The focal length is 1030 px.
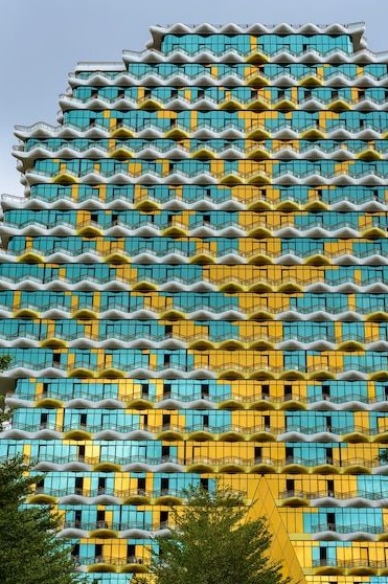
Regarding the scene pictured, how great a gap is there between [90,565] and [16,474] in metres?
51.7

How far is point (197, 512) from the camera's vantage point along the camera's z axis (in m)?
43.4

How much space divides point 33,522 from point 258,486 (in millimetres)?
20679

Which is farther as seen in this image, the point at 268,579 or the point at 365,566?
the point at 365,566

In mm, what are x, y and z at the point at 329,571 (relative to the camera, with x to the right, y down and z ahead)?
(10495, 21600, 79939)

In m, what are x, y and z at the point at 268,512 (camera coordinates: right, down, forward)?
(4.23, 12.54, 58.94)

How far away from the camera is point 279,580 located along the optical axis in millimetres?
43839

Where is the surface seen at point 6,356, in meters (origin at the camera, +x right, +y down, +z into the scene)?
(-5.80, 1.99, 32.04)

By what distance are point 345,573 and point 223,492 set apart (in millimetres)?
35996

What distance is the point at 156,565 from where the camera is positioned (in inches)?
1682

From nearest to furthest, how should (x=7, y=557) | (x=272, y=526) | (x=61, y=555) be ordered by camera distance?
(x=7, y=557)
(x=61, y=555)
(x=272, y=526)

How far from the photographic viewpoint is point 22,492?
32141 millimetres

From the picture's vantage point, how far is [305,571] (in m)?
79.9

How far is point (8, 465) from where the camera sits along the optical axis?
3105cm

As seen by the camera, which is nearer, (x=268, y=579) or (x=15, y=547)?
(x=15, y=547)

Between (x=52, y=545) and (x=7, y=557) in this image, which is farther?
(x=52, y=545)

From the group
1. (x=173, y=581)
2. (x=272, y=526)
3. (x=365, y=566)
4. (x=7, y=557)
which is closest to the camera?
(x=7, y=557)

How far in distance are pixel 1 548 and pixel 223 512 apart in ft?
41.1

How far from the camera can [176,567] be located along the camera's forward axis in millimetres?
41071

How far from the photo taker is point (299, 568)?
2289 inches

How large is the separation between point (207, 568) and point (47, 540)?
11.3 metres

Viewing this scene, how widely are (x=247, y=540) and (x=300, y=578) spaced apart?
17653 mm

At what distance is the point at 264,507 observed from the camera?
59154 millimetres
